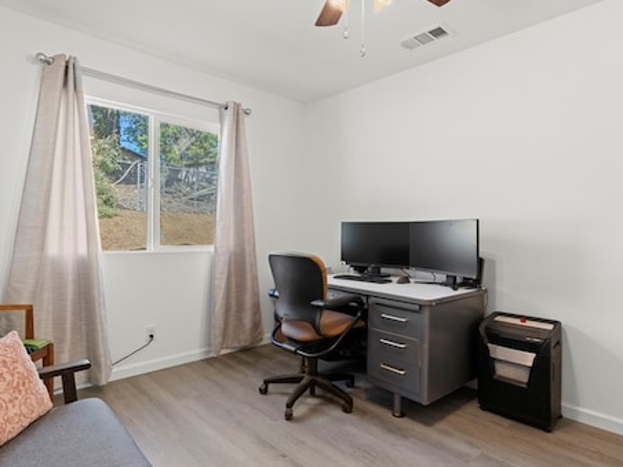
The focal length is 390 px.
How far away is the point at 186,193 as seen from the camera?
11.0 ft

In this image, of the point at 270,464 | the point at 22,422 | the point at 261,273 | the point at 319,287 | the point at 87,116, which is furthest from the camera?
the point at 261,273

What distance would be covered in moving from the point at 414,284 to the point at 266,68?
2.13 meters

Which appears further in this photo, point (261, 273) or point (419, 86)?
point (261, 273)

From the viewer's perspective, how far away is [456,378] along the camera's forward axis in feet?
8.01

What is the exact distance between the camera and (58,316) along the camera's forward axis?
251 centimetres

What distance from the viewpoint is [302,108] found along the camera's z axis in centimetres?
414

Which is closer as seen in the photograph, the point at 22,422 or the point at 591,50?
the point at 22,422

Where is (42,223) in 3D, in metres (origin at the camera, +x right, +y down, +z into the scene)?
(-1.70, -0.06, 2.43)

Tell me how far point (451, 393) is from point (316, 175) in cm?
239

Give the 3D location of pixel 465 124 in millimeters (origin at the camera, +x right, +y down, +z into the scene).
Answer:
(1137, -804, 2859)

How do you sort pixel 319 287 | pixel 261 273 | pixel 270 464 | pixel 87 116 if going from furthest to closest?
1. pixel 261 273
2. pixel 87 116
3. pixel 319 287
4. pixel 270 464

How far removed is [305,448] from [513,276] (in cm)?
173

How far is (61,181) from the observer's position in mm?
2534

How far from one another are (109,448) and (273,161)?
9.78 ft

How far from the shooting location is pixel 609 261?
2208mm

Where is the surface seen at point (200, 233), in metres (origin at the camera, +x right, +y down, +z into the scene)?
(-0.99, 0.00, 3.43)

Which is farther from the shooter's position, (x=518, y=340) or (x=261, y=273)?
(x=261, y=273)

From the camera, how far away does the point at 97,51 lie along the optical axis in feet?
9.06

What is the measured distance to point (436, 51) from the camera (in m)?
2.89

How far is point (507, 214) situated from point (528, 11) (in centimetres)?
125

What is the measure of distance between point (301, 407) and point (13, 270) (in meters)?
1.97

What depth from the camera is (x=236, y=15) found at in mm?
2441
